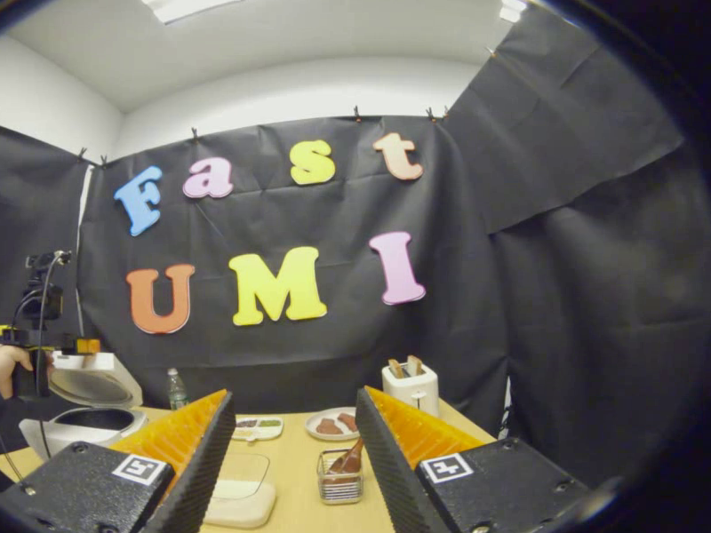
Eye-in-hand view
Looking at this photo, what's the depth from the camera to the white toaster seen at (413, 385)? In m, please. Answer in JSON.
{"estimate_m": 0.637}
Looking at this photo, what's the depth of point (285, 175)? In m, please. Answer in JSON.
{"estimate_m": 1.182}
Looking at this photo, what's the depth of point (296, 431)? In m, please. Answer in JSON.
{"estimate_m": 0.673}
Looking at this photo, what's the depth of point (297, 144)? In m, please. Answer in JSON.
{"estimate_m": 1.235}
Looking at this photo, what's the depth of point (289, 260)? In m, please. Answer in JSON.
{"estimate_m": 1.066}
